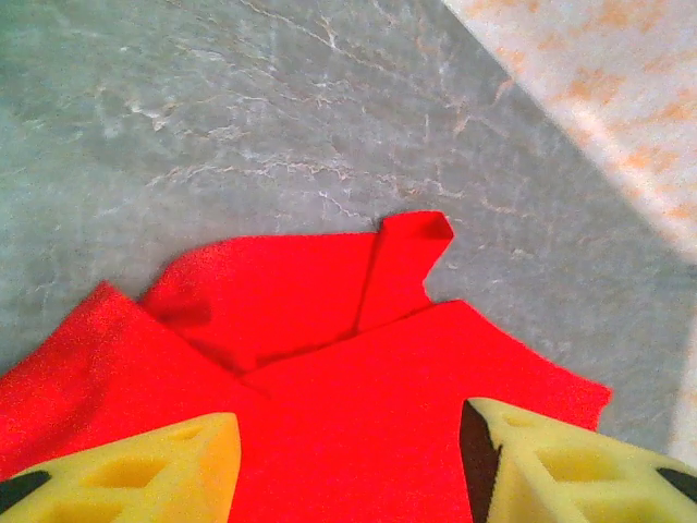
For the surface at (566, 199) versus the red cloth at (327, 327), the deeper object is the surface at (566, 199).
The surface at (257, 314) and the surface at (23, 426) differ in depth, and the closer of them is the surface at (23, 426).
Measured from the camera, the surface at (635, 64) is 15 inches away.
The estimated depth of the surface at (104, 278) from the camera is 9 inches.
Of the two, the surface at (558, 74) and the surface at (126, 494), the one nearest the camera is the surface at (126, 494).
